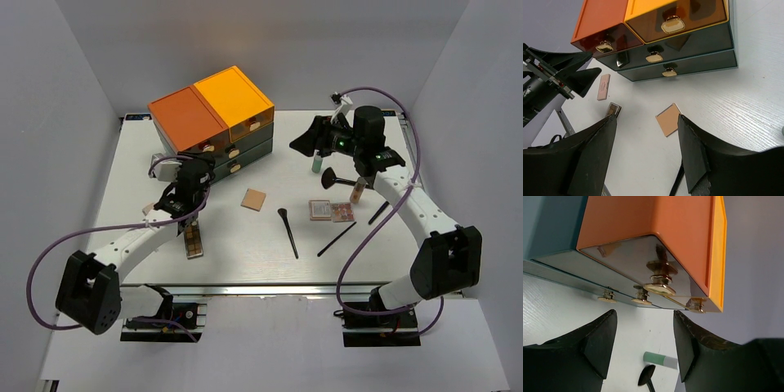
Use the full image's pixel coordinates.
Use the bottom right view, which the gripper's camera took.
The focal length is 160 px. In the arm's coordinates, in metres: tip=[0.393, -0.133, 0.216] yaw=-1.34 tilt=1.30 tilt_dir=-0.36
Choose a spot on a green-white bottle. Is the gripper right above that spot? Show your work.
Green-white bottle: pixel (661, 360)
Where the gripper would land: (531, 309)
Error right in the picture ≈ 0.321 m
Error up in the picture ≈ -0.165 m
Picture right, in the arm's axes = (cos(yaw), sin(yaw)) = (cos(-1.34), sin(-1.34)) = (0.229, -0.973)
Picture up, in the arm's axes = (-sin(yaw), cos(yaw)) = (0.973, 0.229)
Move = error right × picture right + error up × picture up = 0.321 × (0.229, -0.973) + (-0.165) × (0.973, 0.229) = (-0.087, -0.350) m
Goal = tip + move = (0.393, -0.133) + (-0.087, -0.350) = (0.306, -0.483) m
Length of the move = √((-0.087)² + (-0.350)²) = 0.361 m
Lined up (within 0.02 m)? 0.361 ≥ 0.02, so no
